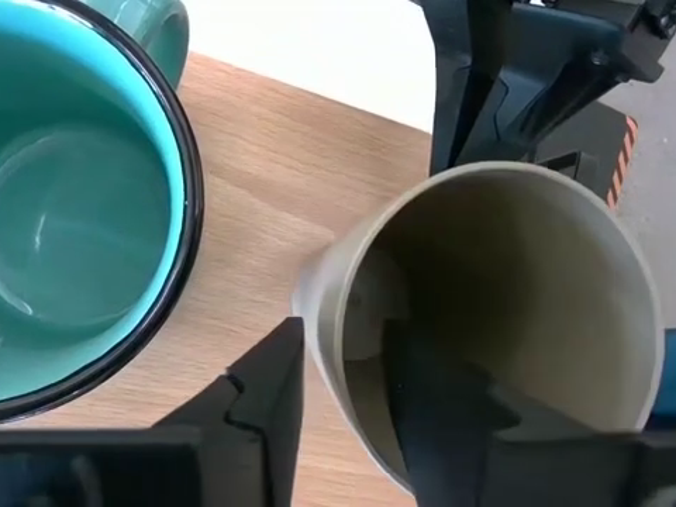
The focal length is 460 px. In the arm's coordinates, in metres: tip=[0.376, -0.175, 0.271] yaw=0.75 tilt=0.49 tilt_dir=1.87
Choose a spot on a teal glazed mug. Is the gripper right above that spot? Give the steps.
Teal glazed mug: at (4, 211)
Where the gripper would land: (268, 317)
Error right in the image ≈ -0.117 m
Error up in the image ≈ 0.048 m
Image right, in the arm's axes = (cos(yaw), sin(yaw)) = (cos(0.75), sin(0.75)) = (0.732, 0.682)
Image up, in the arm's axes = (-sin(yaw), cos(yaw)) = (-0.682, 0.732)
Move = error right × image right + error up × image up = -0.117 × (0.732, 0.682) + 0.048 × (-0.682, 0.732) = (-0.118, -0.045) m
Goal = tip + move = (0.376, -0.175) + (-0.118, -0.045) = (0.258, -0.220) m
Distance to move = √((-0.118)² + (-0.045)²) = 0.126 m
Lined up (within 0.02 m)? 0.126 ≥ 0.02, so no
